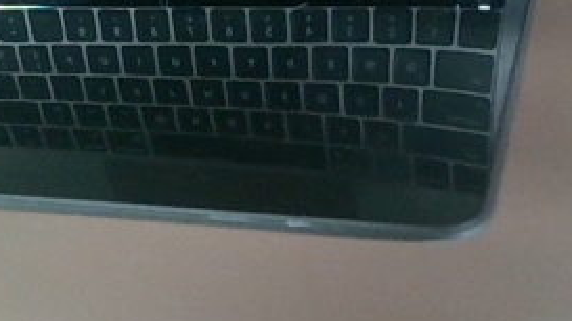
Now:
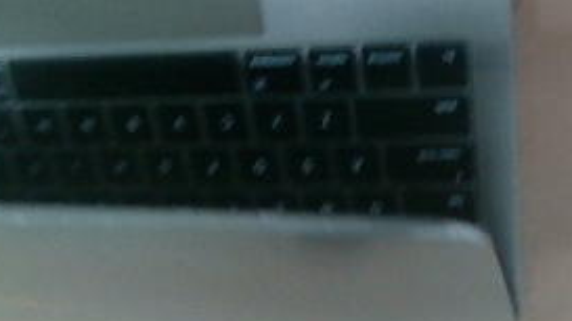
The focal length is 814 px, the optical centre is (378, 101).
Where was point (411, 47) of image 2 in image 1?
out of view
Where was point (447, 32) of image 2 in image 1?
out of view
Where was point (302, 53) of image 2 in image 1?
out of view
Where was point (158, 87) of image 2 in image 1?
out of view
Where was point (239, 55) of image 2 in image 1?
out of view
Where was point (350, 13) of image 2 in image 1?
out of view
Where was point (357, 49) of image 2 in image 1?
out of view
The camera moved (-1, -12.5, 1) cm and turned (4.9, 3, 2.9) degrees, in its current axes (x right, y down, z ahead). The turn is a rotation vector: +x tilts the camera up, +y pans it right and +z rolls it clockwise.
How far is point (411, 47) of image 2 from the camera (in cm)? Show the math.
Match in image 1: out of view, so can't triangulate
Depth ≈ 27.6 cm
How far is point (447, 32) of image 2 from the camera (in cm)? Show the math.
Match in image 1: out of view, so can't triangulate
Depth ≈ 27.1 cm
